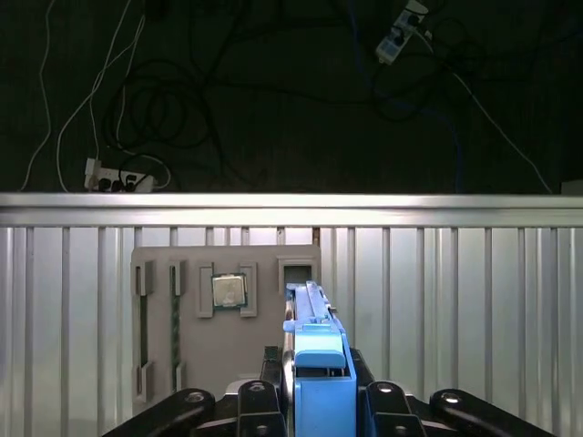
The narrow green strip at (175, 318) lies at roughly 15.0 in from the camera.
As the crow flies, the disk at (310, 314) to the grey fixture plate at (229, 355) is 10.0 in.
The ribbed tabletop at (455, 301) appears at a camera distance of 16.2 in.
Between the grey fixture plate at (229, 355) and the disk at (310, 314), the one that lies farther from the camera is the grey fixture plate.
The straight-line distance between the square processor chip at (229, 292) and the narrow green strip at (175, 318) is 2.5 in.
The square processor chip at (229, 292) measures 1.3 in across.
